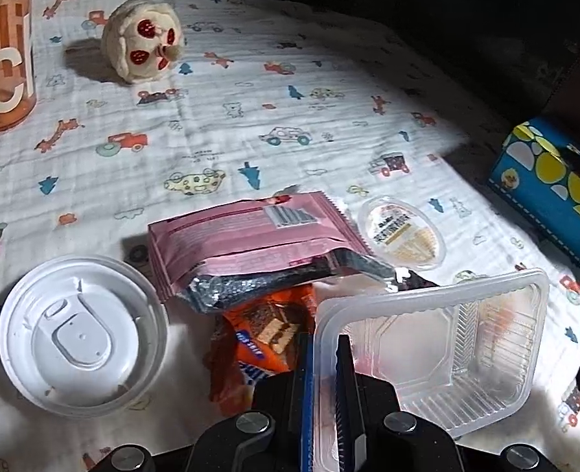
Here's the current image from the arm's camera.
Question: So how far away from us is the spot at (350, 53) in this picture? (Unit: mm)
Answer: ~595 mm.

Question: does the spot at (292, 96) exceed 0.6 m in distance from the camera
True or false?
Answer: False.

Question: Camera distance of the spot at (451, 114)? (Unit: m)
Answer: ~0.540 m.

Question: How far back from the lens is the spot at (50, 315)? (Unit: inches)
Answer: ~7.7 in.

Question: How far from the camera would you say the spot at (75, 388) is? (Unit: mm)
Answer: ~176 mm.

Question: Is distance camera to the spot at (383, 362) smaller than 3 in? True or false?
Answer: False.

